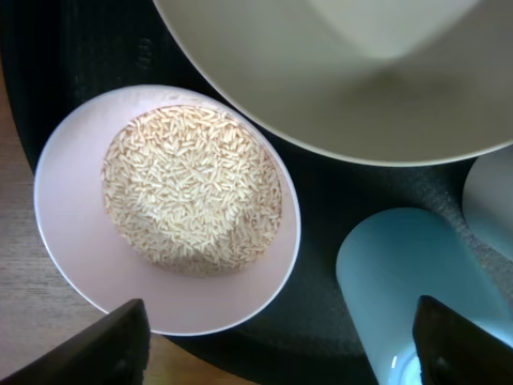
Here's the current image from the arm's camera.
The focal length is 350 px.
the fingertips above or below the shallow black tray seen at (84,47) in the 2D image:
below
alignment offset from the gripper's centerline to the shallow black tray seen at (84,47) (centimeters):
10 left, 6 up
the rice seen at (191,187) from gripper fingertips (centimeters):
10
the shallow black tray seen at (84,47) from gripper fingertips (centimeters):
17
